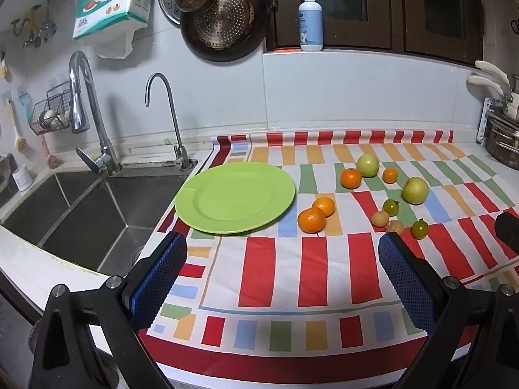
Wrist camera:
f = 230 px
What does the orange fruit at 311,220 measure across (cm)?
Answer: 4.1 cm wide.
